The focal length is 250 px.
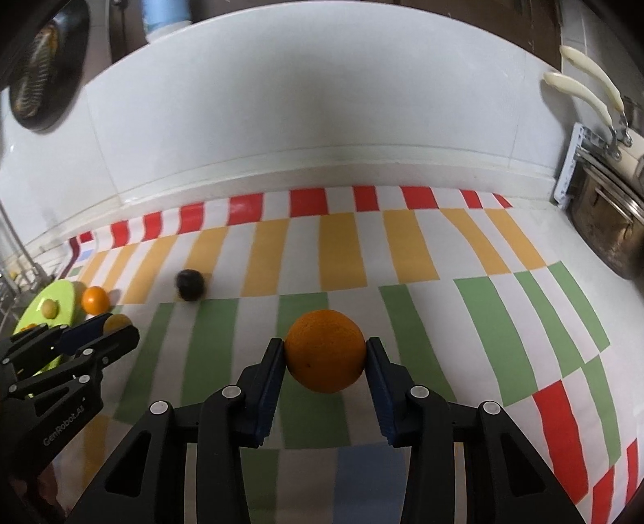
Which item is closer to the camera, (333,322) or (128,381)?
(333,322)

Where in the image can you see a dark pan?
[40, 90]

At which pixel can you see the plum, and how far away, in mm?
(190,284), 186 mm

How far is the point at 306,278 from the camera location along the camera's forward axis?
0.207 m

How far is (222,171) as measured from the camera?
0.280 meters

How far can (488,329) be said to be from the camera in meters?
0.156

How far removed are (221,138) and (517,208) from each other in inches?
15.73

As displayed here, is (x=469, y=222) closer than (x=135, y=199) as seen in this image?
Yes

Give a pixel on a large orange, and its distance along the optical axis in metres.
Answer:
(325, 350), 0.101 metres

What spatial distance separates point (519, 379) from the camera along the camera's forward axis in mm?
122

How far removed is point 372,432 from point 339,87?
1.013 ft

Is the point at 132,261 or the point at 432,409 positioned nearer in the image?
the point at 432,409

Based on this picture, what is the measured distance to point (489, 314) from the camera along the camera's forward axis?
16.6 cm

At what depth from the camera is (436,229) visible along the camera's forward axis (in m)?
0.247

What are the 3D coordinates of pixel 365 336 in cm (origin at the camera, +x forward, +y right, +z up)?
(16.4, 3.0, -5.0)

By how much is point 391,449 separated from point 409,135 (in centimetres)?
31.4

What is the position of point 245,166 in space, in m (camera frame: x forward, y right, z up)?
(0.279, -0.092, 0.117)

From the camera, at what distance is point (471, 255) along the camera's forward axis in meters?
0.216

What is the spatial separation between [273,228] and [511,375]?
25.7cm

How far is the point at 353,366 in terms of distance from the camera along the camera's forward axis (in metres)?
0.102
